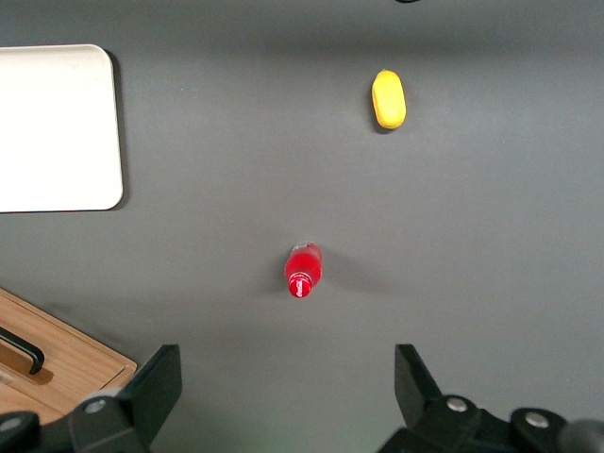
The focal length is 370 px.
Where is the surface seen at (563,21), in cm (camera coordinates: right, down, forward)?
(40.3, -32.2, 56.4)

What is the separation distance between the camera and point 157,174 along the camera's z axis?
605 mm

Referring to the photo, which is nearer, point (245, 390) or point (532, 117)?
point (532, 117)

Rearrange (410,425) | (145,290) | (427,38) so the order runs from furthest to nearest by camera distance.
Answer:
(145,290)
(427,38)
(410,425)

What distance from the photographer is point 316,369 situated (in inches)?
25.18

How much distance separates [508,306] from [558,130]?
0.988ft

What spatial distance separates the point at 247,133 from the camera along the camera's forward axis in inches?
23.40

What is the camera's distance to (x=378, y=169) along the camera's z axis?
597 millimetres

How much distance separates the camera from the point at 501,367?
632 mm

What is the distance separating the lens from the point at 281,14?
0.571 metres

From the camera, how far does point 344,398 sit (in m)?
0.645

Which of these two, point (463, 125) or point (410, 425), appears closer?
point (410, 425)

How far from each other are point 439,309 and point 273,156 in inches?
15.08

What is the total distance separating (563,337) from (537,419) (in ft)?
2.232

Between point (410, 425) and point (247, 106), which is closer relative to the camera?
point (410, 425)

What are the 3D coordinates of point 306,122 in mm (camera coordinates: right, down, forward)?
(0, -170, 590)

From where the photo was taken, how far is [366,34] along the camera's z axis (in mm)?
572

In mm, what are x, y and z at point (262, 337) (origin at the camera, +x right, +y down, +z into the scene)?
(-76, 193, 635)

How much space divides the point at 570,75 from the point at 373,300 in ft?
1.579

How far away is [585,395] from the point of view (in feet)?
2.083

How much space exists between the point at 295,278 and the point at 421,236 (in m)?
0.262

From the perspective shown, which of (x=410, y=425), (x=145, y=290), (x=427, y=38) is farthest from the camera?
(x=145, y=290)

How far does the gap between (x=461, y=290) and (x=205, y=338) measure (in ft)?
1.482
